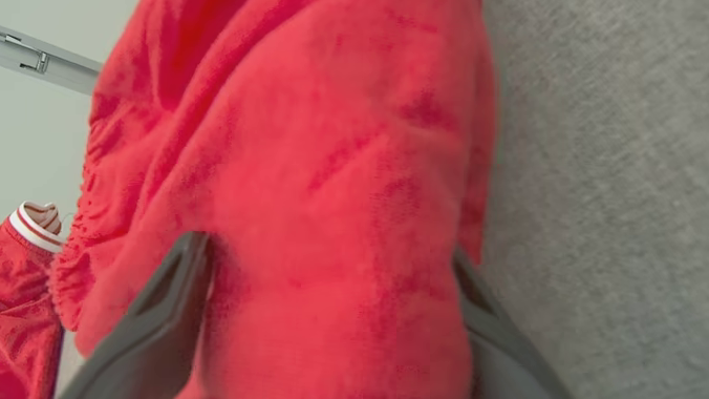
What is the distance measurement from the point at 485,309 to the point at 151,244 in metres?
0.071

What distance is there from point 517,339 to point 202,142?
66 millimetres

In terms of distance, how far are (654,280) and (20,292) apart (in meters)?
0.454

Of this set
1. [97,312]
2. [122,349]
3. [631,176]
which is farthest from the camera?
[97,312]

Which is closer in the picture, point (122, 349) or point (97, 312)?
point (122, 349)

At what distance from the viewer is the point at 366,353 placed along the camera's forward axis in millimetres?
78

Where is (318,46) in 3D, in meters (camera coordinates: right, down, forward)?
(-0.006, -0.026, 0.088)

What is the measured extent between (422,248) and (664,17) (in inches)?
2.41

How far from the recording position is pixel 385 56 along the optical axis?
8.8 cm

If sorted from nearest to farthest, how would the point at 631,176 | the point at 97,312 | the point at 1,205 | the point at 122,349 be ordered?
the point at 122,349, the point at 631,176, the point at 97,312, the point at 1,205

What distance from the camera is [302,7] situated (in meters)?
0.097

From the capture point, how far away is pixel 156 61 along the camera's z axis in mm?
125

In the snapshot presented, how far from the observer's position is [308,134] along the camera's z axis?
0.089m

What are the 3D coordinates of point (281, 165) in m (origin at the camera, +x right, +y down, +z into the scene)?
(-0.013, -0.006, 0.092)

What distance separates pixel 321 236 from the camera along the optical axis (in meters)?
0.086

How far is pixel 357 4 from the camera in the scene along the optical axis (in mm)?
88

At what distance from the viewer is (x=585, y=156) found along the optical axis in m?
0.103

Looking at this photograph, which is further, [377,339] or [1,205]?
[1,205]

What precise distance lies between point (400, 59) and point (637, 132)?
0.045 m

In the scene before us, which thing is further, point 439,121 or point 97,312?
point 97,312

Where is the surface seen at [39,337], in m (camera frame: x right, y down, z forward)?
(-0.256, 0.113, 0.389)

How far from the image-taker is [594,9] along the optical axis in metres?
0.106
